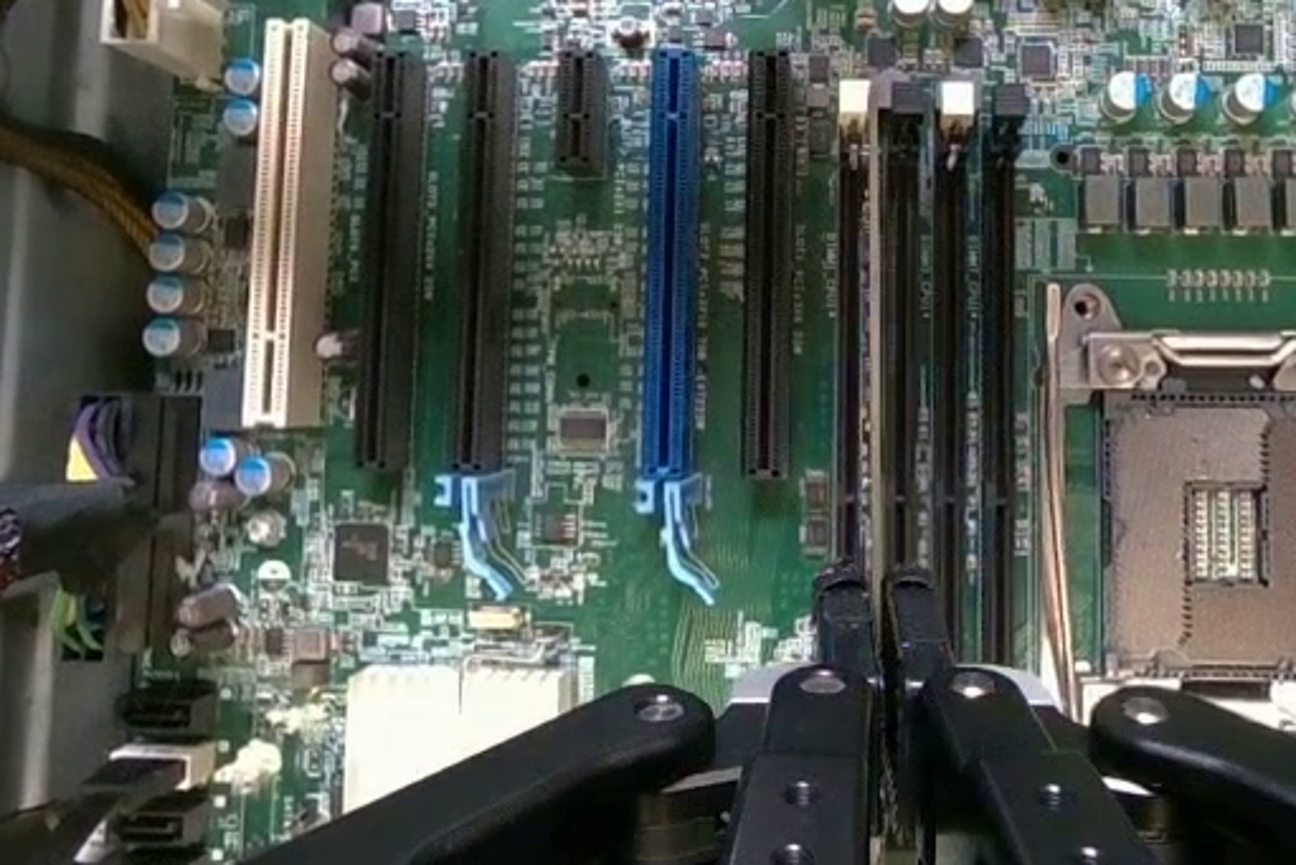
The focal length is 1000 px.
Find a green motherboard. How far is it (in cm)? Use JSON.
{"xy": [569, 394], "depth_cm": 21.4}
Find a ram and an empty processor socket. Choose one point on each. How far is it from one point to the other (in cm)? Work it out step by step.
Ram: pixel (878, 343), depth ≈ 20.7 cm
Empty processor socket: pixel (1231, 521), depth ≈ 20.4 cm
Difference in the image plane ≈ 8.1 cm
Depth difference = 20.7 - 20.4 = 0.3 cm
Distance = sqrt(difference in the image plane^2 + depth difference^2) = sqrt(8.1^2 + 0.3^2) = 8.1 cm
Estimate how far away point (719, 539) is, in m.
0.21
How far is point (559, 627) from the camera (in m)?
0.21
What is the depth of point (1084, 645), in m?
0.20
